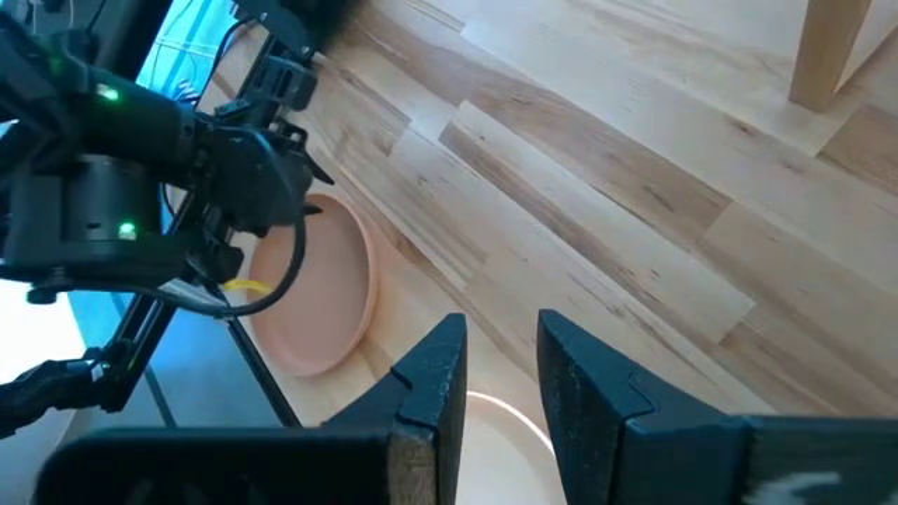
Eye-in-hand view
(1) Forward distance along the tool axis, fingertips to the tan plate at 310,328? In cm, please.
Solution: 32.7 centimetres
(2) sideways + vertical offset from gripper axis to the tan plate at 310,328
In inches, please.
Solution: Left 6.6 inches / down 7.4 inches
